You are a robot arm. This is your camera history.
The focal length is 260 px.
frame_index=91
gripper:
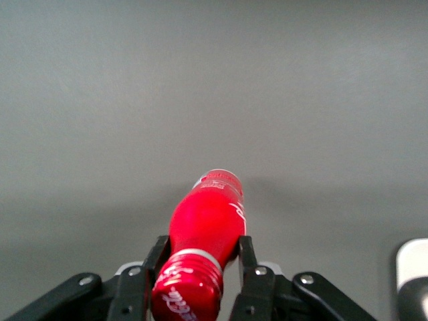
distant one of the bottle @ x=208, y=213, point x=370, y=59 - point x=370, y=59
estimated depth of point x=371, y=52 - 0.34 metres
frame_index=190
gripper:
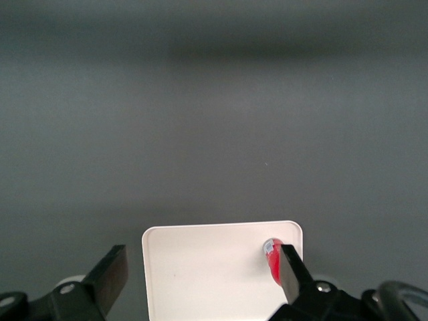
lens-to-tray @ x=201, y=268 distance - 0.63 metres
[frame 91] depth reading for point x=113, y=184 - 0.35 metres
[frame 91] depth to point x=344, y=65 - 0.34 metres
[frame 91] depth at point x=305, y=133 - 0.35 metres
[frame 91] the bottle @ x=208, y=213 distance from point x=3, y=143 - 0.35 metres
